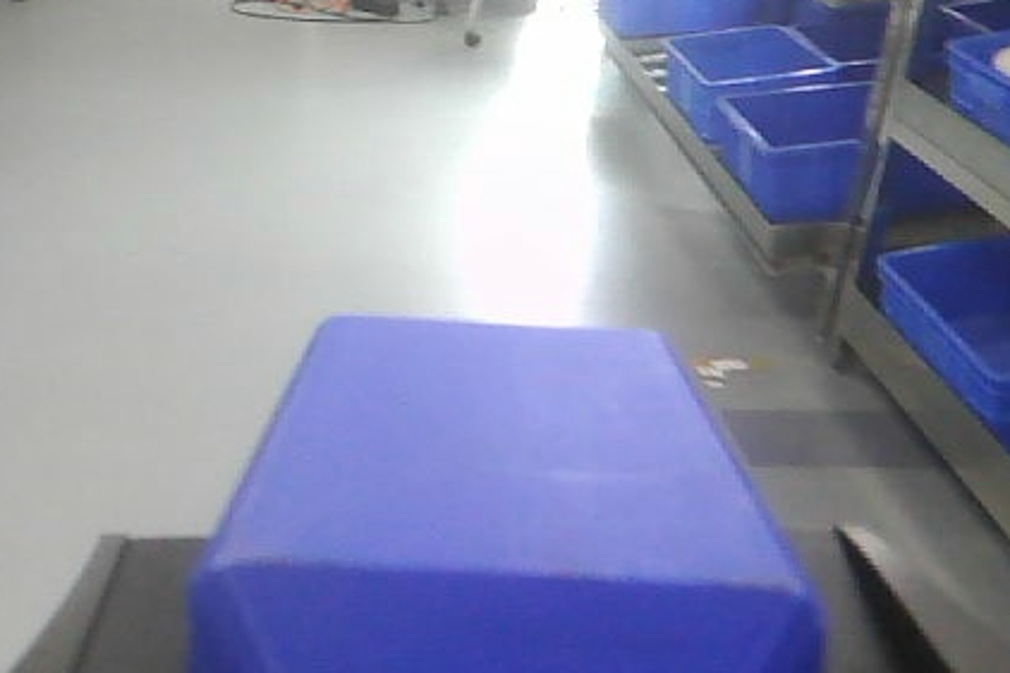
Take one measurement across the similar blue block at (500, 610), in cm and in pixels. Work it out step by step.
Physical span ≈ 3.8 cm
Edge pixels: (192, 610), (819, 610)
Span in pixels = 819 − 192 = 627 px
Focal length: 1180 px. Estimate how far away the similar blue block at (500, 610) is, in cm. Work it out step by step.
Distance = focal length × physical span ÷ span in pixels = 1180 × 3.8 ÷ 627 = 7.2 cm
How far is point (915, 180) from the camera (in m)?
2.164
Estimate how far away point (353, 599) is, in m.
0.071
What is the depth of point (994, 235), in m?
2.266
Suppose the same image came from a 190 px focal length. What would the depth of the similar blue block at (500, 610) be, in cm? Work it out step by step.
Distance = focal length × physical span ÷ span in pixels = 190 × 3.8 ÷ 627 = 1.2 cm
